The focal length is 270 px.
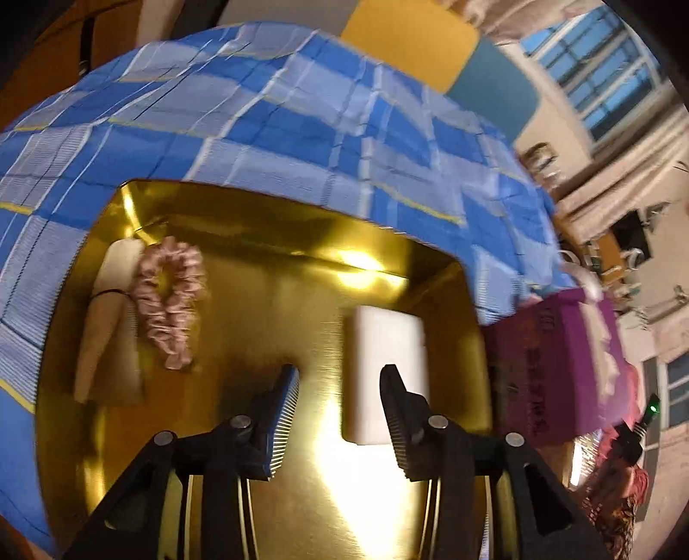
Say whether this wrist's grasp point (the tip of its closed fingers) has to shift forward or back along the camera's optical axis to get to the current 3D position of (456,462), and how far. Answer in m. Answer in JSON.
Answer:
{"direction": "back", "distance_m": 0.072}

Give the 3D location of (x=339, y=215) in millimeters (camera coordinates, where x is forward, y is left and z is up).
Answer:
(175, -1, 59)

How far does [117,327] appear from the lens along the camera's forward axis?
10.9 centimetres

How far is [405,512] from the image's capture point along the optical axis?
6.05 inches

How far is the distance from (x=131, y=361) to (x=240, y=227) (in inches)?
4.74

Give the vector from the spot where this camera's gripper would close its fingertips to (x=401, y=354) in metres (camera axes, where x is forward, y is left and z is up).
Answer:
(0.049, -0.045, -0.002)

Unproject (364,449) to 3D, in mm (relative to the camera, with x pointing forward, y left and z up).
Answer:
(166, -18, -104)

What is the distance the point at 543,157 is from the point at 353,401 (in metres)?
1.592

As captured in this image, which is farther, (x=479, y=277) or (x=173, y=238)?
(x=479, y=277)

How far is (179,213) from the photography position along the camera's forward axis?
0.163 meters

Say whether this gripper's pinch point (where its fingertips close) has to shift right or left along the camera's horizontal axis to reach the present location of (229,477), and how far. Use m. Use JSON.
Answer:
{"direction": "left", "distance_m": 0.028}

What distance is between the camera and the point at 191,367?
0.145 m

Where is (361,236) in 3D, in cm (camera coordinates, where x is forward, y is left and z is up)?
(19.2, -1.8, 4.8)

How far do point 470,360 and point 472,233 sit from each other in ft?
0.799

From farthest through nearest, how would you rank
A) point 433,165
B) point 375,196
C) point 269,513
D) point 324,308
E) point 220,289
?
point 433,165, point 375,196, point 324,308, point 220,289, point 269,513

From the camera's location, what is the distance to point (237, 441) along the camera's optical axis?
0.227 ft

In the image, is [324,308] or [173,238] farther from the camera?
[324,308]

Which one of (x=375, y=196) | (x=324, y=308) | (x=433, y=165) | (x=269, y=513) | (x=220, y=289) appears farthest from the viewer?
(x=433, y=165)

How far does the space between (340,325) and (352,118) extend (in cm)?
37.4

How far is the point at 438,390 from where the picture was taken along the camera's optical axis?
0.202 metres

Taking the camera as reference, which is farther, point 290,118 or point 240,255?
point 290,118

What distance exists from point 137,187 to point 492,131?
0.908 meters

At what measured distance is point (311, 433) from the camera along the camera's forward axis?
0.158 meters

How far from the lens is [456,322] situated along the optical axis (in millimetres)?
202

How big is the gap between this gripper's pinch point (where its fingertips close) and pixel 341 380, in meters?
0.055

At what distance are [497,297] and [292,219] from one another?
0.289 metres

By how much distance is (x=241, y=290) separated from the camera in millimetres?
178
